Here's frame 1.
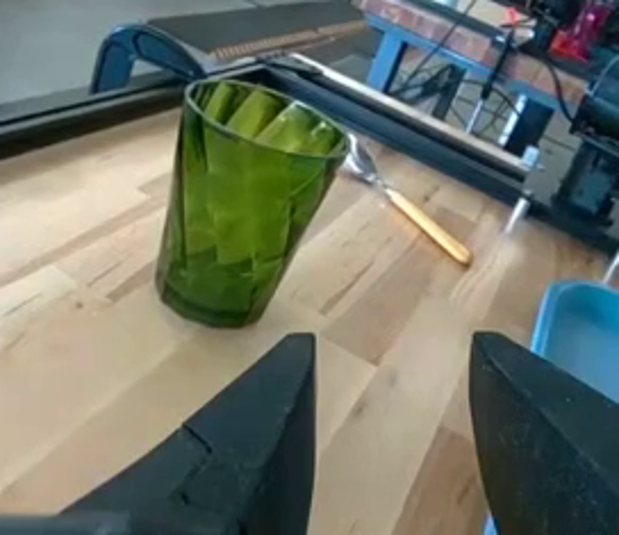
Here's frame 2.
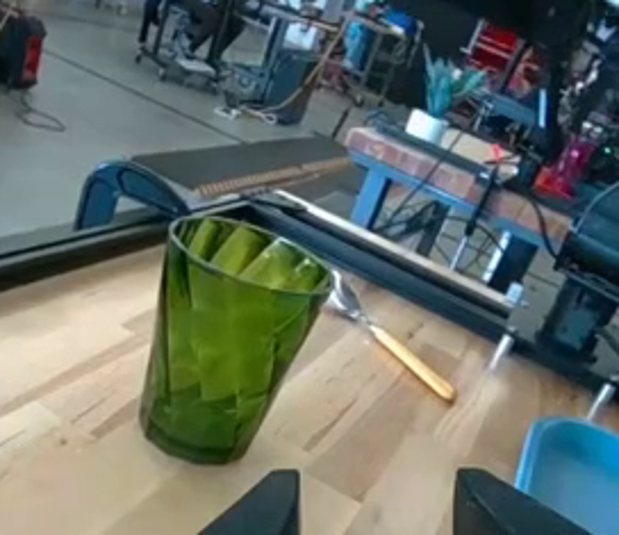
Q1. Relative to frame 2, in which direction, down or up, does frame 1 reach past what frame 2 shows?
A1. down

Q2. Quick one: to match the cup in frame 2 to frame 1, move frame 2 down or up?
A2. up

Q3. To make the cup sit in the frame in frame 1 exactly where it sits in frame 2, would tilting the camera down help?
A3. no

